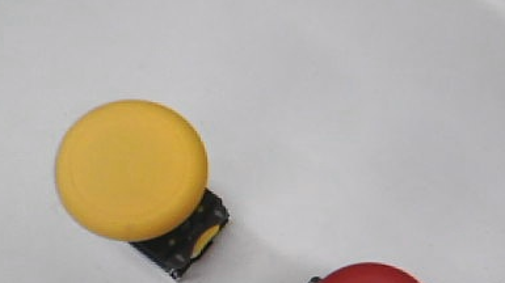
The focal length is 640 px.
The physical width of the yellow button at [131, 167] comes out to 3.8cm.
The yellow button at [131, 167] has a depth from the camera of 16.8cm.
